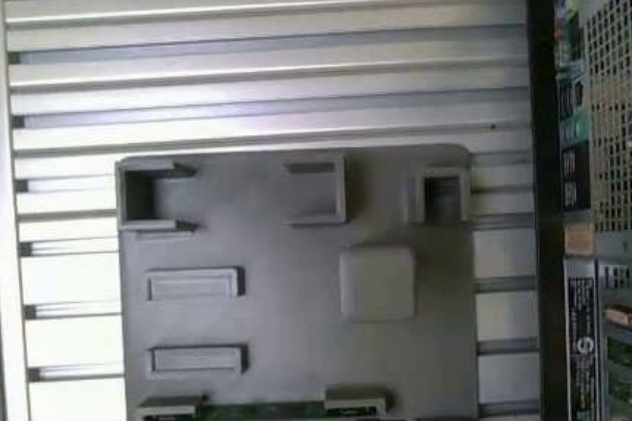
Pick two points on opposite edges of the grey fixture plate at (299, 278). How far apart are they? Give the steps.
Actual size ≈ 21.6 cm
Edges: (123, 325), (474, 312)
Size in pixels = sqrt((474 - 123)^2 + (325 - 312)^2) = 351 px
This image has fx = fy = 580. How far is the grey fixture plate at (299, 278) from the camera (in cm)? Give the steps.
Depth = focal length * actual size / size in pixels = 580 * 21.6 / 351 = 35.7 cm
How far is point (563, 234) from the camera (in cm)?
34.5
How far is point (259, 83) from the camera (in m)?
0.362
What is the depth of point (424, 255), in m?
0.357
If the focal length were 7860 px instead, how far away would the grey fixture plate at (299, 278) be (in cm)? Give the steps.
Depth = focal length * actual size / size in pixels = 7860 * 21.6 / 351 = 483.7 cm
